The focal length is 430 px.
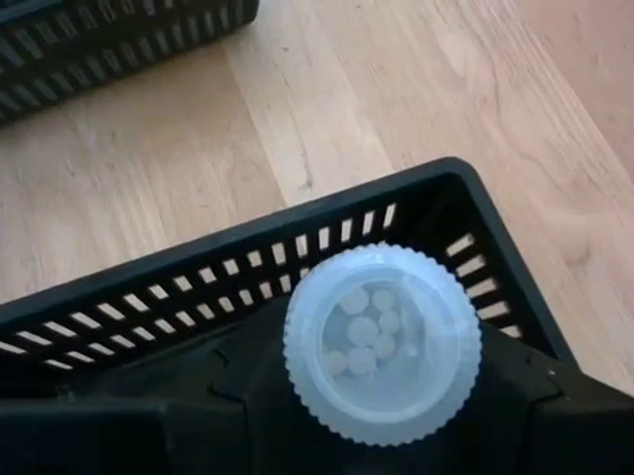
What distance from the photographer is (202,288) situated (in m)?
0.118

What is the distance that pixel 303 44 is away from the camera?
0.193 meters

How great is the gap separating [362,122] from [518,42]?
8.7cm

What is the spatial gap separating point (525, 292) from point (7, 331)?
124 millimetres

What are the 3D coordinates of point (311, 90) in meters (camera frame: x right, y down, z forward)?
(-0.003, -0.064, 0.186)

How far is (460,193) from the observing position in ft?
0.368

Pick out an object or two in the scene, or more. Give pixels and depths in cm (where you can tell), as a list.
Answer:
- small round pill bottle (379,339): 6.3 cm
- black mesh tray (218,323)

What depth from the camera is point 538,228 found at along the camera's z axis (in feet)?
0.554

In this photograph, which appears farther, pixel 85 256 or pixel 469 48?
pixel 469 48

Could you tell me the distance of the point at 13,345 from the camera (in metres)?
0.108

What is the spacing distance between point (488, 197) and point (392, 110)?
0.286 feet

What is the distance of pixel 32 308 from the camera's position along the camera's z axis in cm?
9.9

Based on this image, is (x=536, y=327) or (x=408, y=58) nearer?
(x=536, y=327)

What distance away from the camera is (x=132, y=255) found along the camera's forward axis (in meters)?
0.159

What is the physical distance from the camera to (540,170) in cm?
17.7

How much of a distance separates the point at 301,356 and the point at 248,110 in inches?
5.49

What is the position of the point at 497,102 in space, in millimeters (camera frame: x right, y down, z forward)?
(79, -59, 187)

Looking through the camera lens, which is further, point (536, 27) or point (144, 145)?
point (536, 27)
